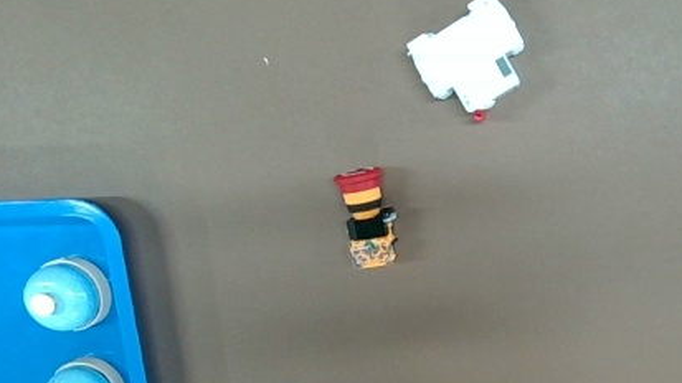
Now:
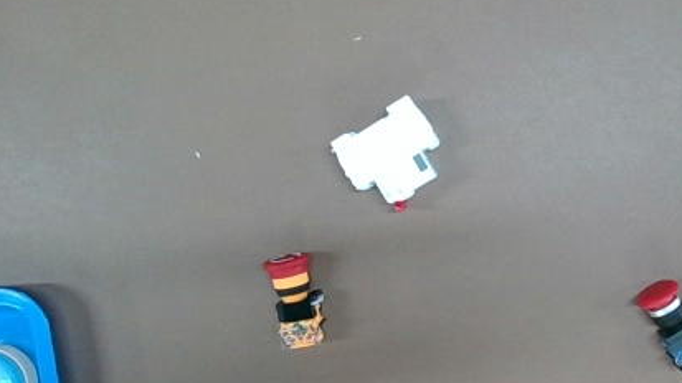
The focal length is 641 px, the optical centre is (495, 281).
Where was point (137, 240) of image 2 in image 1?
[206, 152]
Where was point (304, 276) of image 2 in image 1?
[376, 191]
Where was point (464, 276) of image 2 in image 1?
[546, 195]
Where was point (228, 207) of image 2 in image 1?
[298, 117]
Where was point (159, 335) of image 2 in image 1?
[228, 252]
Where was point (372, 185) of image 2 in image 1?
[450, 93]
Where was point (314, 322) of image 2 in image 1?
[386, 241]
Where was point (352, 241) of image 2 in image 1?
[427, 156]
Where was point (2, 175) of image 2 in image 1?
[71, 83]
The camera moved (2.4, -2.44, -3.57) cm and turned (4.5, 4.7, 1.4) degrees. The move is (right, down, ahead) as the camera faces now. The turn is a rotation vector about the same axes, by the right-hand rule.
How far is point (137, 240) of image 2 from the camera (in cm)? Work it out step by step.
Match in image 1: (206, 152)
Lens distortion: small
With the camera's turn undone = (206, 152) rotated by (-4.5, -4.7, -1.4) degrees = (142, 207)
Shift in y = 207 − 240 = -33 px
Pixels from centre = 207 − 281 = -74 px
Depth = (focal length × move down − pixels from centre × move ahead) ÷ shift = (641 × (-2.44) − (-74) × (-3.57)) ÷ (-33) = (-1564.04 − 264.18) ÷ (-33) = -1828.22 ÷ (-33) = 55.4 cm
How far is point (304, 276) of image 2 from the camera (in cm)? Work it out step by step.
Match in image 1: (376, 191)
Lens distortion: small
With the camera's turn undone = (376, 191) rotated by (-4.5, -4.7, -1.4) degrees = (320, 244)
Shift in y = 244 − 276 = -32 px
Pixels from centre = 244 − 281 = -37 px
Depth = (focal length × move down − pixels from centre × move ahead) ÷ shift = (641 × (-2.44) − (-37) × (-3.57)) ÷ (-32) = (-1564.04 − 132.09) ÷ (-32) = -1696.13 ÷ (-32) = 53.0 cm
